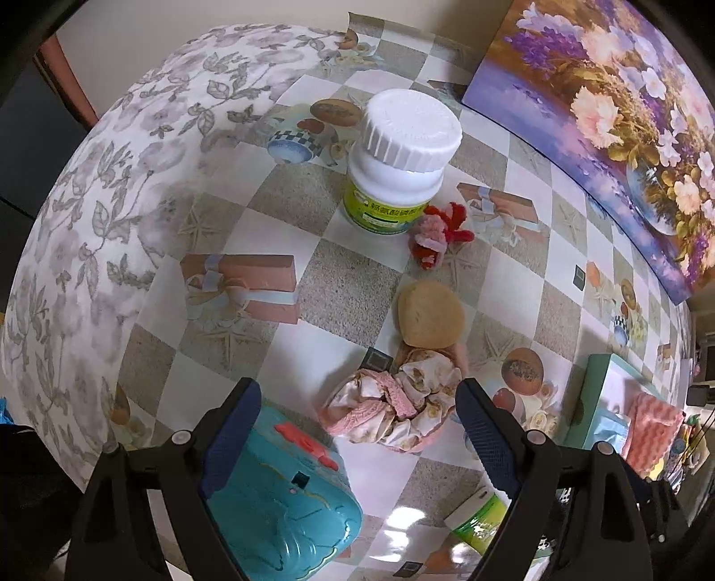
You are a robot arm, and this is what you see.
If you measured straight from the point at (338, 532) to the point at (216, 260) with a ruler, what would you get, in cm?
Just about 18.9 centimetres.
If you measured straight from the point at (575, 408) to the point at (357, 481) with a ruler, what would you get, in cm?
Just about 22.5 centimetres.
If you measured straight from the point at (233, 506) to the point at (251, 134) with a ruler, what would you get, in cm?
Just about 27.6 centimetres.
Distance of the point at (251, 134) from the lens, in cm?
Around 20.5 centimetres.
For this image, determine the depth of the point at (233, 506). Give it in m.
It's roughly 0.083 metres from the lens.
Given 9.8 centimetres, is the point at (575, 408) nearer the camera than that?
no
